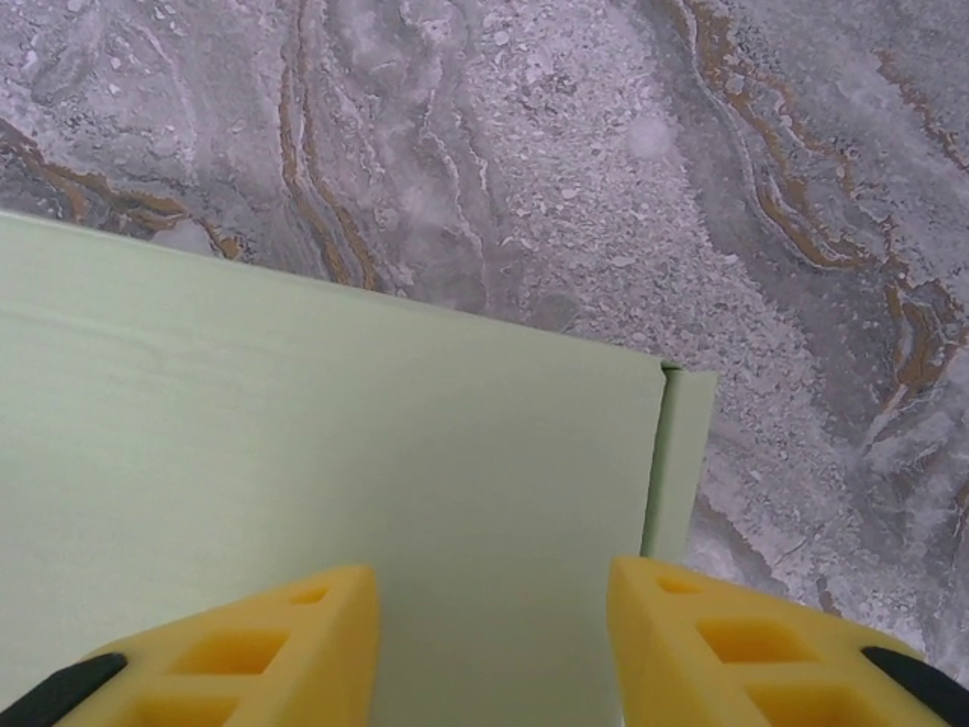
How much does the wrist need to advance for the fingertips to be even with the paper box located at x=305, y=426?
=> Approximately 25 mm
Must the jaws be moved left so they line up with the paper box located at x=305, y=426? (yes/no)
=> Yes
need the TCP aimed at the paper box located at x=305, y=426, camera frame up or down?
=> Up
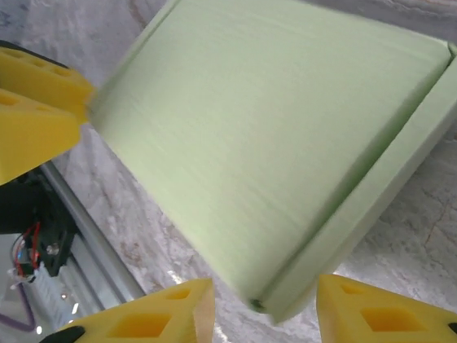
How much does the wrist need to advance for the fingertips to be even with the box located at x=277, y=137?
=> Approximately 38 mm
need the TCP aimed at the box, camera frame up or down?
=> Up
